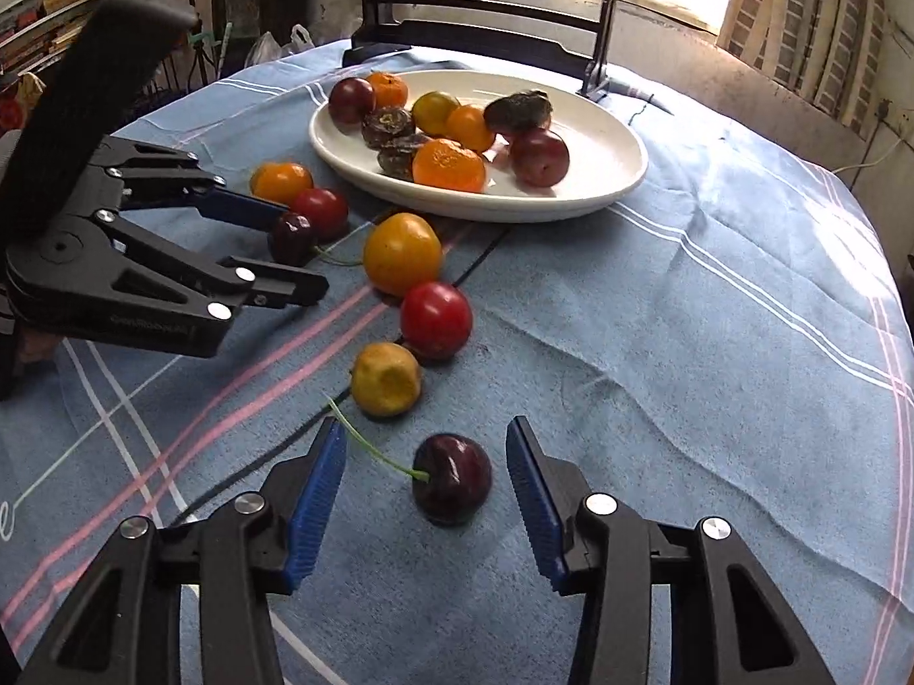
If a radar at the camera scanned the scene, which of the dark cherry near <291, 242> or the dark fruit near <456, 462> would give the longer echo delay?
the dark cherry
If sunlight bounced off a mirror at the dark cherry near <291, 242> and landed on the red tomato near <437, 313>, which way in the frame would the reflected light travel, right or left?
right
Would a camera move just long enough to touch the dark cherry near <291, 242> be too short to touch the dark fruit near <456, 462>?
no
If the dark cherry near <291, 242> were shoved sideways into the dark fruit near <456, 462>, which side of the dark cherry near <291, 242> would take the hit, left or right, as the camera sees it?
right
Measuring in pixels up from the bottom edge of the photo, is the red tomato near <437, 313> at a greater height than the dark fruit near <456, 462>?
yes
